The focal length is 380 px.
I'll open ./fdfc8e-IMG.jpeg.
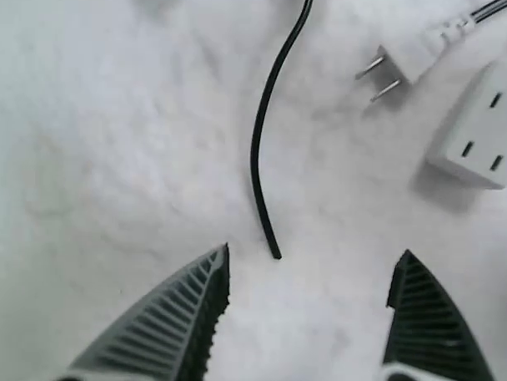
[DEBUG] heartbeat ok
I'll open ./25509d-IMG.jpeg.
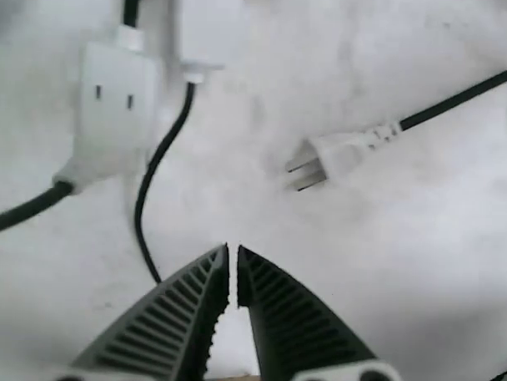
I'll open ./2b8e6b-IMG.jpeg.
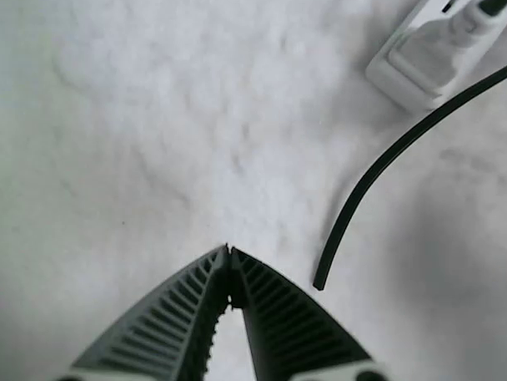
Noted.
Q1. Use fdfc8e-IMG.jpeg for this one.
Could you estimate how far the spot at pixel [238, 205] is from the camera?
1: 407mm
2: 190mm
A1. 2

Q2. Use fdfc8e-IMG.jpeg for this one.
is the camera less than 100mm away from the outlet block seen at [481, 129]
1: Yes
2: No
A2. 2

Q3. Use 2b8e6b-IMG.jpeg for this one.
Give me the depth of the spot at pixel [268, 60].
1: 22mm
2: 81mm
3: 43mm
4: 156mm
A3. 4

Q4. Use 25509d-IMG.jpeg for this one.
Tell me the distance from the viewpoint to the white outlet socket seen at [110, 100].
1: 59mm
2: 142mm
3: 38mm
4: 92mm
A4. 2

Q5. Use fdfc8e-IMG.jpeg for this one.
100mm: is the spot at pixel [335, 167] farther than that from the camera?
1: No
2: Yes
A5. 2

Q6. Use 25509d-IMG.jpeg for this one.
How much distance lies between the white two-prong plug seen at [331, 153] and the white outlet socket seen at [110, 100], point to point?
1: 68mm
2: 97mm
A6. 2

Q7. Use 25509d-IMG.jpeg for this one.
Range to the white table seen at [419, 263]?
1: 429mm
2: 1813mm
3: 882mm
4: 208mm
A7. 4

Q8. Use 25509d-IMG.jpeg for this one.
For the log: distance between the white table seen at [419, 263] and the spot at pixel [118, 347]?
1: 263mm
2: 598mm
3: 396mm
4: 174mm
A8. 4

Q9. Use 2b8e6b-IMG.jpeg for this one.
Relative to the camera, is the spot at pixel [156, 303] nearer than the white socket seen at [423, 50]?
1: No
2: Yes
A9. 2

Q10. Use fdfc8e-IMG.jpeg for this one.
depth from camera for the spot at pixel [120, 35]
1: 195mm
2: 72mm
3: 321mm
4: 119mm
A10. 1

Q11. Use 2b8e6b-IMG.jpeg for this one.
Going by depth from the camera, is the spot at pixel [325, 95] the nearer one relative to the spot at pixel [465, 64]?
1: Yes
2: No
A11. 2

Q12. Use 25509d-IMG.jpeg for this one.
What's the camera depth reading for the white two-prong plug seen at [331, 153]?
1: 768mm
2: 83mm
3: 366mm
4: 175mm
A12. 4

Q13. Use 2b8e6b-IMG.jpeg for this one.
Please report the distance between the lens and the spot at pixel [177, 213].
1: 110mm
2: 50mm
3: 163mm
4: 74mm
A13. 3

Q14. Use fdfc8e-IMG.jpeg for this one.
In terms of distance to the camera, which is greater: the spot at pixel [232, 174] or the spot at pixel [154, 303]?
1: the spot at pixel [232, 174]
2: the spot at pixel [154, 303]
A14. 1

